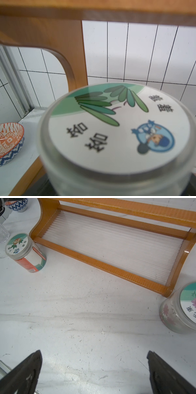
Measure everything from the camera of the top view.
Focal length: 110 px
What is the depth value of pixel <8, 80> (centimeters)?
The camera is 44.4cm from pixel <8, 80>.
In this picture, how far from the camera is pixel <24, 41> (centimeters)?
Somewhere near 8.0cm.
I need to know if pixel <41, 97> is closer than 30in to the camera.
yes
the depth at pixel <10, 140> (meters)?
About 0.345m.
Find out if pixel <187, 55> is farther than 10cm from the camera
yes
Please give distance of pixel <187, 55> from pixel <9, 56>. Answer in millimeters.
I get 545mm.
